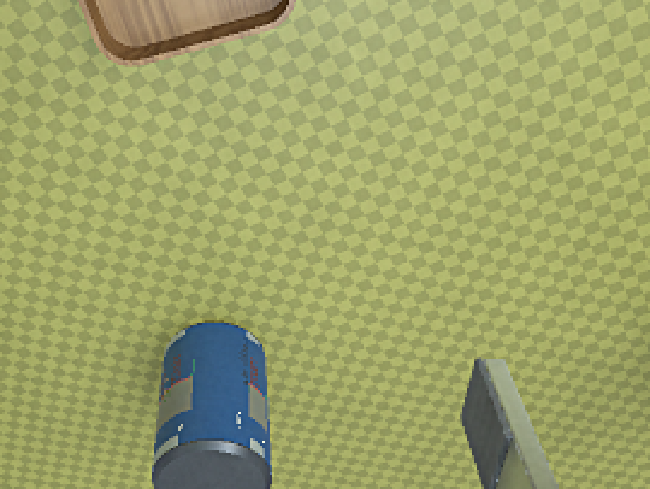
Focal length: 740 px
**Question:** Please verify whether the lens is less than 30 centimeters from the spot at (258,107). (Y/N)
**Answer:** N

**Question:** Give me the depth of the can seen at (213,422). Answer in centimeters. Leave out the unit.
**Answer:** 44.5

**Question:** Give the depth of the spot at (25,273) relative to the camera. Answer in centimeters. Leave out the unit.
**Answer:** 47.9

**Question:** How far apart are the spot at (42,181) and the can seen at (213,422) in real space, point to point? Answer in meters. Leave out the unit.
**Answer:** 0.181

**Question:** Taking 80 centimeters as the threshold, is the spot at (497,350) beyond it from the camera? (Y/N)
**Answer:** N

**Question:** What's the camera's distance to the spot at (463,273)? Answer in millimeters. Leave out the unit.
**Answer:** 516

